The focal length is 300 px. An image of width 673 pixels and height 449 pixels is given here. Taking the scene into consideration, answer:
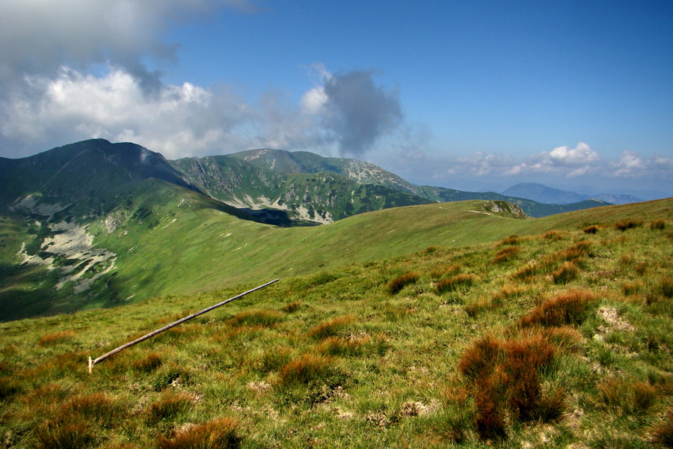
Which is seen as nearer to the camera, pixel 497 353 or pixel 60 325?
pixel 497 353

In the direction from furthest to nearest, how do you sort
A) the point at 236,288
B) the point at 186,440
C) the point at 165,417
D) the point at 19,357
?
1. the point at 236,288
2. the point at 19,357
3. the point at 165,417
4. the point at 186,440

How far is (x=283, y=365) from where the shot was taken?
7.34m

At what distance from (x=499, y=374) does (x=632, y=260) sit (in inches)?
413

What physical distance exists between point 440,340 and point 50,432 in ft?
27.6

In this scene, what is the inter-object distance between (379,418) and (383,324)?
15.2 feet

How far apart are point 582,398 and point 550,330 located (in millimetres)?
1943

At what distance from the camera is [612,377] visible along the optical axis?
5.34m

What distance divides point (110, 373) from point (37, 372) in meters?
2.20

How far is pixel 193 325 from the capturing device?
511 inches

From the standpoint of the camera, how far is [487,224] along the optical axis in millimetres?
59344

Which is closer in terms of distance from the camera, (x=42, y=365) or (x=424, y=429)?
(x=424, y=429)

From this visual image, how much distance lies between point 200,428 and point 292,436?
157 cm

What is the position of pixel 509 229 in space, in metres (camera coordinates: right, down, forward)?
(29.21, 0.82, 51.12)

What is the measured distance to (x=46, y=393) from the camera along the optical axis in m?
6.93

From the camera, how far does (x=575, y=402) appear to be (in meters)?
4.96

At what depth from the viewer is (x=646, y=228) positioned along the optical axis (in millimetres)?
17141

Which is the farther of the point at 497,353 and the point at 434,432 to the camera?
the point at 497,353

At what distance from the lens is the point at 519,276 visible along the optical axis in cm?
1241

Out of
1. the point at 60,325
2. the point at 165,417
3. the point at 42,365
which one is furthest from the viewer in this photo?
the point at 60,325

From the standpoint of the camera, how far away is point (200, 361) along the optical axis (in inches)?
340

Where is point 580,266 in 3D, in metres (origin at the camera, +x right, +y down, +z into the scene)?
(9.71, 1.65, 12.05)

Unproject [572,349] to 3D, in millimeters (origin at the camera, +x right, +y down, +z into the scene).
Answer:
(4939, 2607, 6344)
